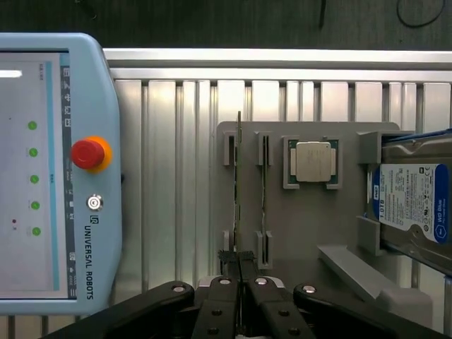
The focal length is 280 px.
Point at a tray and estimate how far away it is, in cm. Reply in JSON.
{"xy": [311, 225], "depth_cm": 31.5}
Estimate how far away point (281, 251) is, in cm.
31.6
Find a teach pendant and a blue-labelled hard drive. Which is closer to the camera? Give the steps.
Teach pendant: pixel (106, 106), depth ≈ 28.1 cm
Blue-labelled hard drive: pixel (413, 205), depth ≈ 23.2 cm
Compare the depths: 23.2 < 28.1
Closer: blue-labelled hard drive
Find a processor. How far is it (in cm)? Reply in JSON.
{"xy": [315, 161], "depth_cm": 30.0}
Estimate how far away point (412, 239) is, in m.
0.234
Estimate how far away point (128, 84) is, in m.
0.320
